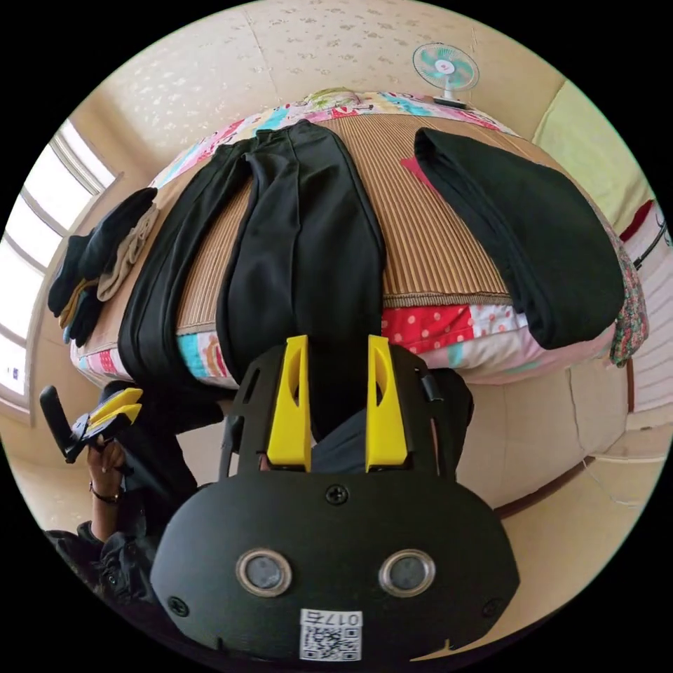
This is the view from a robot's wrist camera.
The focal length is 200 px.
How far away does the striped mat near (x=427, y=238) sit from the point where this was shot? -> 0.202 meters
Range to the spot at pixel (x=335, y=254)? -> 0.186 meters
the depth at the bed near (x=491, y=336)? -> 0.175 meters
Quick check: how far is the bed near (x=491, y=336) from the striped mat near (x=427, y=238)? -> 0.134 meters
